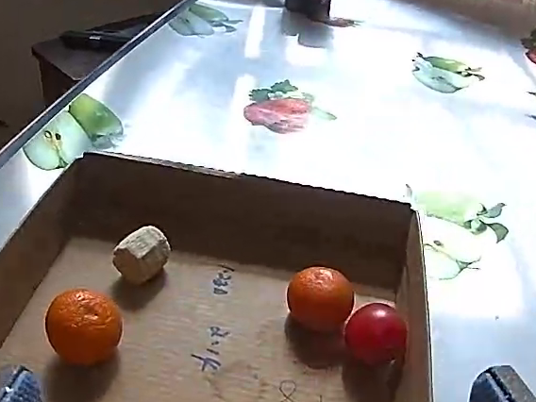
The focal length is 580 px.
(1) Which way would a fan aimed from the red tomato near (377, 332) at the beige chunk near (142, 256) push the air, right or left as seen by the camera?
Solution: left
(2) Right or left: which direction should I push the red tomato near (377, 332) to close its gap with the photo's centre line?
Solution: left
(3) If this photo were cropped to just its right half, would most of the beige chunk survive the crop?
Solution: no
